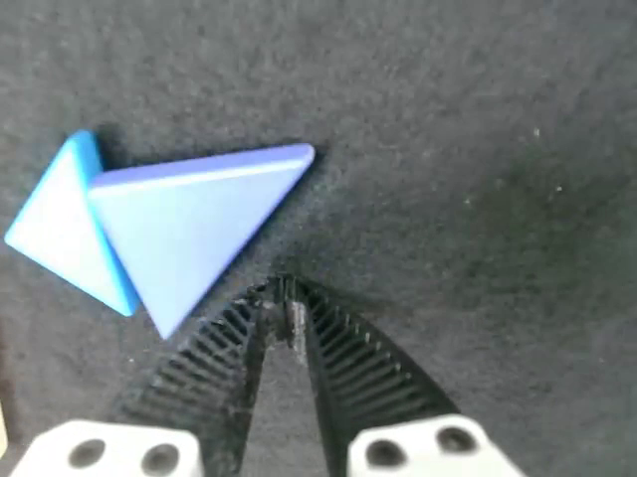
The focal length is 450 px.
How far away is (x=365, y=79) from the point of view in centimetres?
8.9

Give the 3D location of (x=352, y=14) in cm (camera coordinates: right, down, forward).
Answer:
(0.4, -4.2, 8.4)

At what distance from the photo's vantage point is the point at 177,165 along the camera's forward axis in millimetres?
98

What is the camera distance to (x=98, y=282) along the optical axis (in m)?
0.111

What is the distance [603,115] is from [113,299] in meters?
0.119

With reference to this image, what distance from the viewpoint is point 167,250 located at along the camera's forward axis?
10.5cm

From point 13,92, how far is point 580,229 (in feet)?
0.424

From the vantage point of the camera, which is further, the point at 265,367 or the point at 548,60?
the point at 265,367

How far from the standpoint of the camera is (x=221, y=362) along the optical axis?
0.097 meters

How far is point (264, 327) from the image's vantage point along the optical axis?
11.4cm

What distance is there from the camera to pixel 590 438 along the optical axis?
13.9 centimetres

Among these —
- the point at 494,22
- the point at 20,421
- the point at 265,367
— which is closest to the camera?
the point at 494,22

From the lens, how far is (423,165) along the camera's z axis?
0.321 feet

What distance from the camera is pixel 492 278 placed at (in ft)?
0.366

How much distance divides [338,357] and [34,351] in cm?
10.2

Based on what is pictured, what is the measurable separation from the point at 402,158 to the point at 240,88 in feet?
0.122

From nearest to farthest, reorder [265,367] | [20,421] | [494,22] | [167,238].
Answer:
1. [494,22]
2. [167,238]
3. [265,367]
4. [20,421]

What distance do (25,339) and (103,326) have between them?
0.028 meters

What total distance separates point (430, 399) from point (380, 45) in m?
0.069

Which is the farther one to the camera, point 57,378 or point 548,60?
point 57,378

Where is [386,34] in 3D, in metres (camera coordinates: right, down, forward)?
(0.011, -0.039, 0.085)

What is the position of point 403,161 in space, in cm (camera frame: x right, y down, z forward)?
(1.6, -1.7, 9.8)
